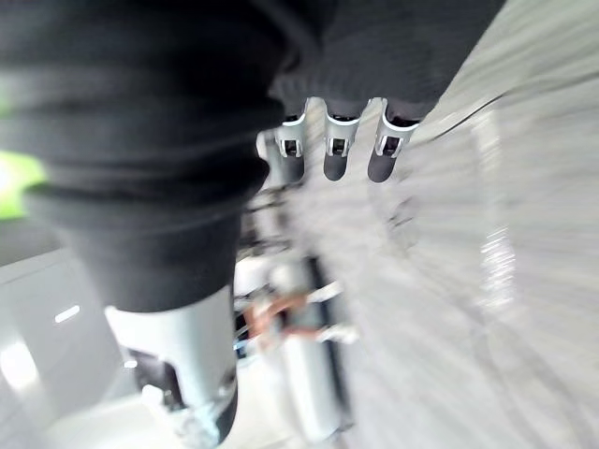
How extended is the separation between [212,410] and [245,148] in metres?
0.106

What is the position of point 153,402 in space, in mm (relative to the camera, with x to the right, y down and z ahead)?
(-53, 65, 109)

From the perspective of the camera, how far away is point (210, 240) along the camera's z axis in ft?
0.232

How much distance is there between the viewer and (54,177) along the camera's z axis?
0.053m

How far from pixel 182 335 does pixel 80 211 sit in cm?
4.7

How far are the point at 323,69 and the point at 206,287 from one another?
0.068 metres

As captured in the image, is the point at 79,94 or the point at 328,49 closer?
the point at 79,94

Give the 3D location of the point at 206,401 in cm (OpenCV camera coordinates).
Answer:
(-3.4, 6.6, 11.1)

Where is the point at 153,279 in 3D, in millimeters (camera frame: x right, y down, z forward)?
(-35, 11, 71)

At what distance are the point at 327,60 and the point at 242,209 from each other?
4.4 centimetres

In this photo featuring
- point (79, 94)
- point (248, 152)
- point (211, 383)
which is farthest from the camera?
point (211, 383)

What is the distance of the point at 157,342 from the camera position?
0.281 ft

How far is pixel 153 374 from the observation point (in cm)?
9.8

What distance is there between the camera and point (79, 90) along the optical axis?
0.043 m

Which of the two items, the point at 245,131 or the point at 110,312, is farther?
the point at 110,312

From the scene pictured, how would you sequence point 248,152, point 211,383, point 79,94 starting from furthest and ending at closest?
point 211,383
point 248,152
point 79,94

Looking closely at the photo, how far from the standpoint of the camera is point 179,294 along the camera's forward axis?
7.7 cm

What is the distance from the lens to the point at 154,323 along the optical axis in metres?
0.081

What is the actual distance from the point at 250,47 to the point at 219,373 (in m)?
0.104

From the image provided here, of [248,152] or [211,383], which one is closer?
[248,152]

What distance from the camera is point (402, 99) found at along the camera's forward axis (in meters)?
0.090

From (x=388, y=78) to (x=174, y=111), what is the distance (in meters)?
0.062

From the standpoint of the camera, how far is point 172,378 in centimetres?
10.0
